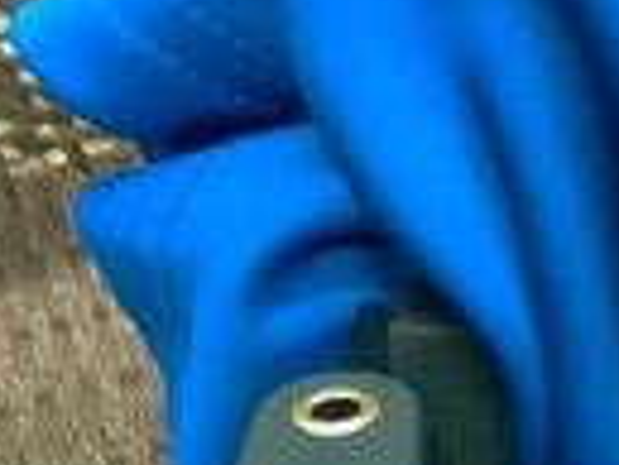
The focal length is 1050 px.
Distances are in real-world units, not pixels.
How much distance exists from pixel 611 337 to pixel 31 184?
1.004 feet

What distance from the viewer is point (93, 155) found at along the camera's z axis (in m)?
0.359

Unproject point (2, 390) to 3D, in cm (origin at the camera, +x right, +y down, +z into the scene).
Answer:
(-8.2, 4.3, 31.3)

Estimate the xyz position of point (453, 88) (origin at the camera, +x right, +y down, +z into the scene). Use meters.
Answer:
(0.011, -0.011, 0.077)

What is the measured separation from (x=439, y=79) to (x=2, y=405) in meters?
0.257

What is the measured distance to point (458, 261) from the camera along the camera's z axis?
0.256 feet

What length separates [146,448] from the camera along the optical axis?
0.963 ft

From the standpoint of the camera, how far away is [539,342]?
78 millimetres

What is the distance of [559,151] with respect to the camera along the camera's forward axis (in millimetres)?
74

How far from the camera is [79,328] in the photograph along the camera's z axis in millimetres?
323

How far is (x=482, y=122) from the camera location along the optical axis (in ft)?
0.252

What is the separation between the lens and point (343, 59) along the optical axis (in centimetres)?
7.8

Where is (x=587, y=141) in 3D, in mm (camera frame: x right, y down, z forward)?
(20, -7, 73)

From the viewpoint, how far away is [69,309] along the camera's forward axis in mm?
328
